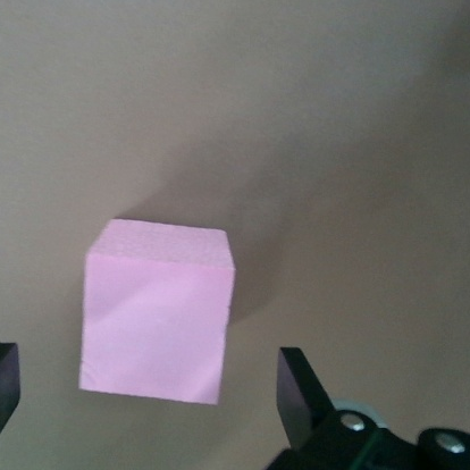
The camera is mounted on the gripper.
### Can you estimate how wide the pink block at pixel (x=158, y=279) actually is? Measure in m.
0.06 m

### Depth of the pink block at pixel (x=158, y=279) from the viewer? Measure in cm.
17 cm

